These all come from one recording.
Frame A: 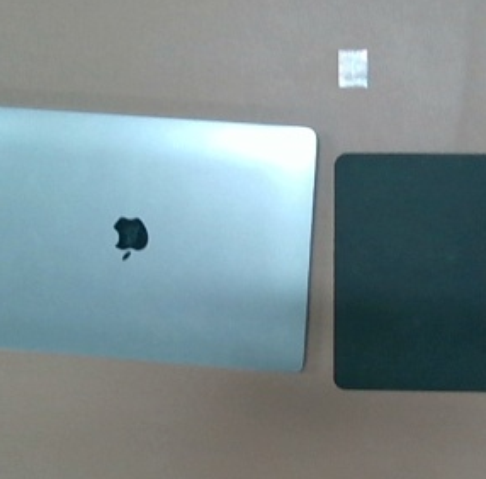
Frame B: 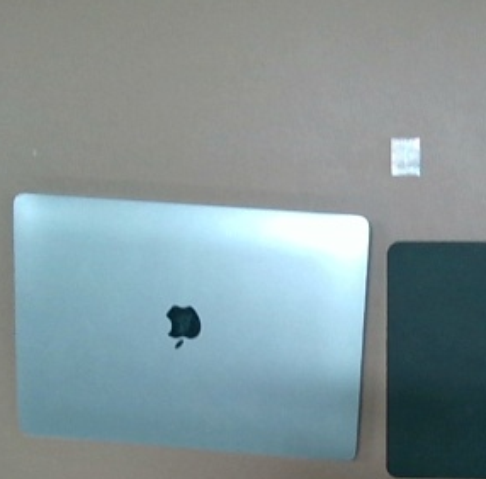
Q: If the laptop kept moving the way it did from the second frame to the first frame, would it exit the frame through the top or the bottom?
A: the top
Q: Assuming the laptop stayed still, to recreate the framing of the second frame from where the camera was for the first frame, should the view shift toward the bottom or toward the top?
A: toward the top
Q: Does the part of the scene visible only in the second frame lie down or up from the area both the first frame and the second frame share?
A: up
